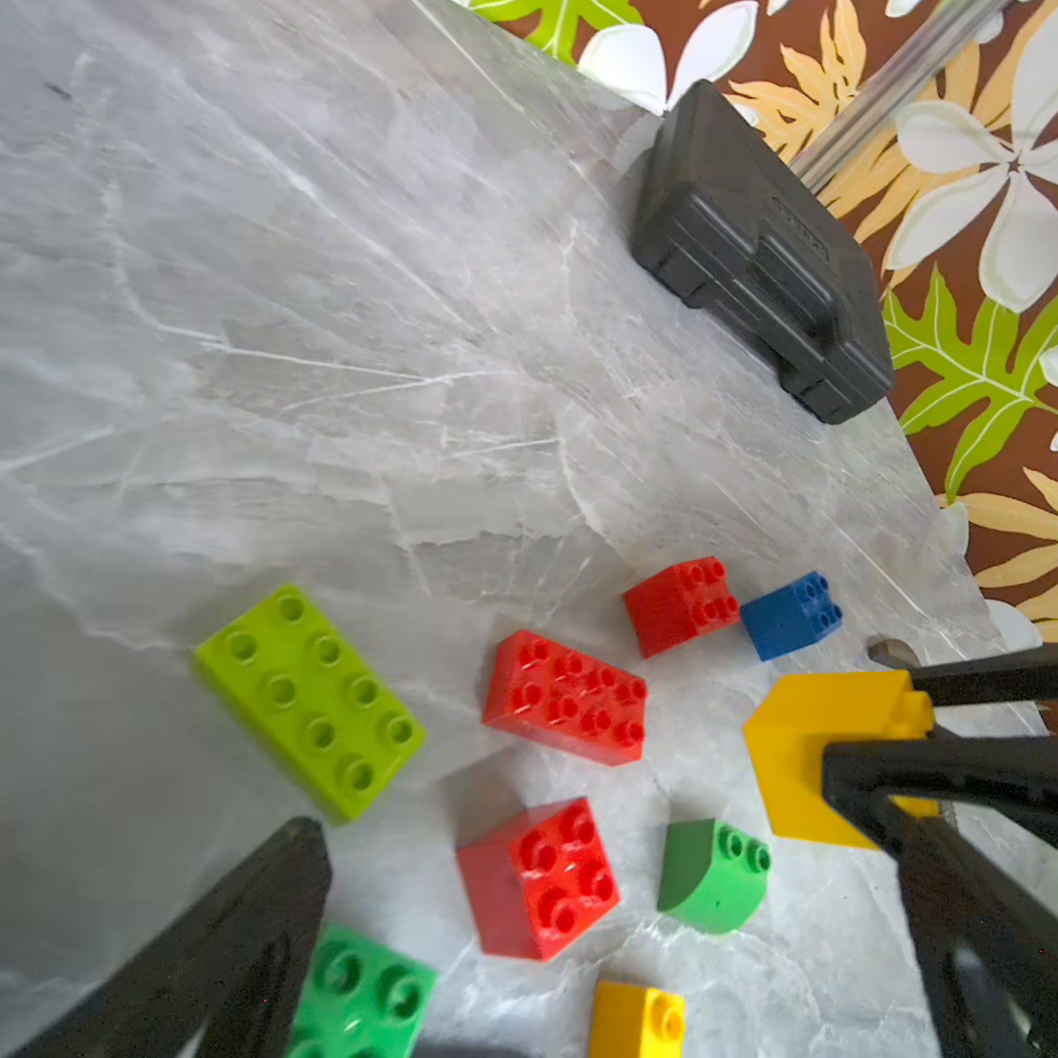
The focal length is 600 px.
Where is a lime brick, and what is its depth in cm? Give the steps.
Position in the image: (285, 668)
Endpoints: (238, 619), (388, 783)
Apparent span = sqrt((388 - 238)^2 + (783 - 619)^2) = 222 px
True span: about 6.3 cm
Depth = focal length * true span / apparent span = 600 * 6.3 / 222 = 17.0 cm
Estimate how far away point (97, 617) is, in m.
0.170
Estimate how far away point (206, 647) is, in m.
0.167
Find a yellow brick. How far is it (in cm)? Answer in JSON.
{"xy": [862, 706], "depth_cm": 15.9}
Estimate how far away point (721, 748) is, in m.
0.298
